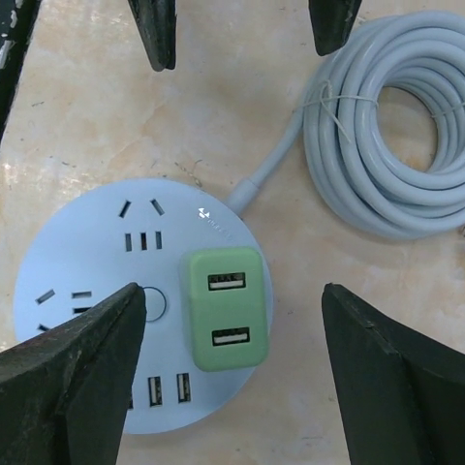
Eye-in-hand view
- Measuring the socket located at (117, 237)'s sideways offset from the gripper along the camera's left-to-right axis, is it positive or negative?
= negative
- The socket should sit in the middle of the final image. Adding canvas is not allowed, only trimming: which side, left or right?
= right
